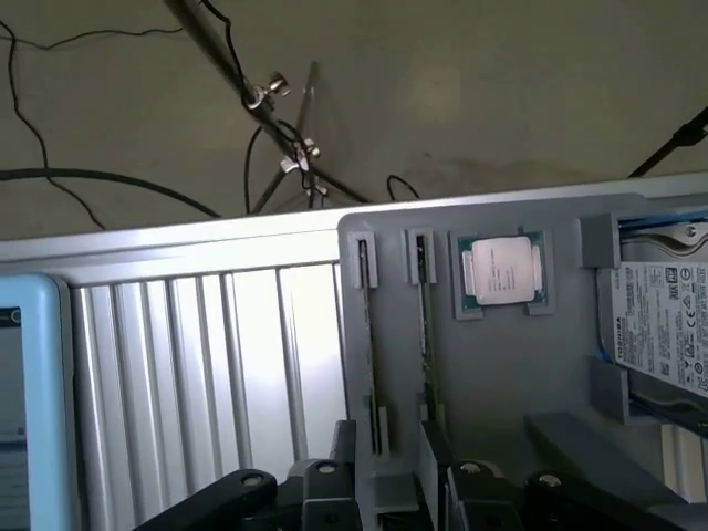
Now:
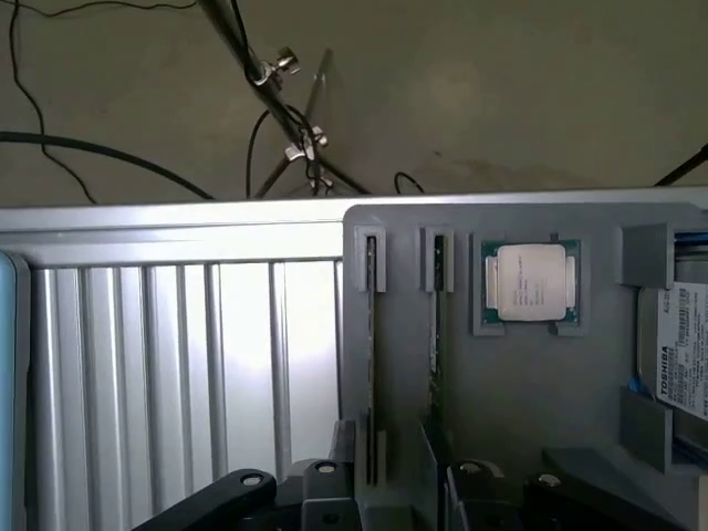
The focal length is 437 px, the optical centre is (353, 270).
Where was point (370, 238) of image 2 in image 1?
[361, 242]
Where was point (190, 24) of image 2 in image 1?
[181, 48]
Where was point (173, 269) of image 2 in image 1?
[192, 280]
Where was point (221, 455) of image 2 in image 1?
[245, 441]
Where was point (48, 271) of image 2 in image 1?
[83, 289]
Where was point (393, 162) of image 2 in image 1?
[385, 165]
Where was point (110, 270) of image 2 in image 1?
[137, 285]
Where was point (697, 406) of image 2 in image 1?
[644, 365]
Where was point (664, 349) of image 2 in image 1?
[618, 319]
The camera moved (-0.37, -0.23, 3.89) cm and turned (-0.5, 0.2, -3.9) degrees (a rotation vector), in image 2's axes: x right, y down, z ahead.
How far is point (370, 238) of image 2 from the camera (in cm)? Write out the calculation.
Match in image 1: (361, 242)
Lens distortion: small
With the camera's turn undone = (361, 242) rotated by (0.5, -0.2, 3.9) degrees = (361, 239)
Shift in x = 361 − 370 = -9 px, too small to triangulate
Estimated depth ≈ 23.2 cm
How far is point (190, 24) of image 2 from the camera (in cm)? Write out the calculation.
Match in image 1: (181, 48)
Lens distortion: small
With the camera's turn undone = (181, 48) rotated by (0.5, -0.2, 3.9) degrees = (194, 32)
Shift in y = 32 − 24 = 8 px, too small to triangulate
Estimated depth ≈ 114.1 cm
